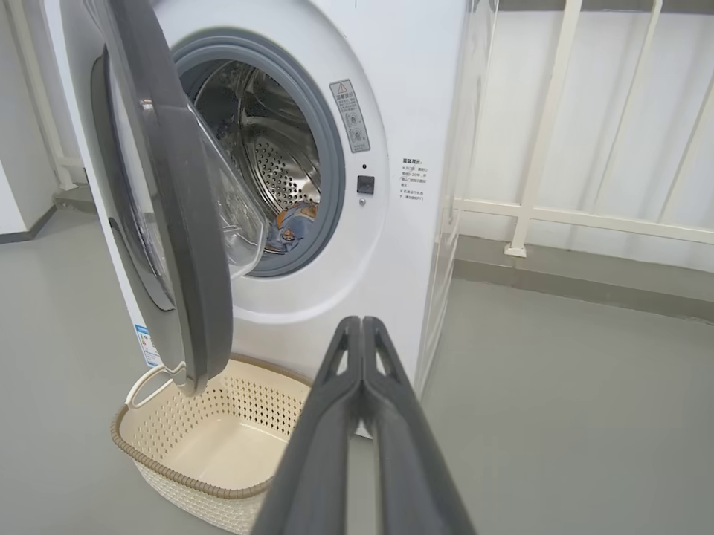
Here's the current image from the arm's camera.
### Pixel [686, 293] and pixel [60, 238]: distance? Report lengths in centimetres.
The distance is about 216.9 cm.

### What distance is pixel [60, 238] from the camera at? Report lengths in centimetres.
141.3 cm from the camera.

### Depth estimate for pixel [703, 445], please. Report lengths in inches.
It's 24.4 in away.

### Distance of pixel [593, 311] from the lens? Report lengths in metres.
1.046 m or so.

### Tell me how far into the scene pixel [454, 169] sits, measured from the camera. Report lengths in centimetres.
Looks like 47.2 cm.

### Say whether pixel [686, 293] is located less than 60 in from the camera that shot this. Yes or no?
yes

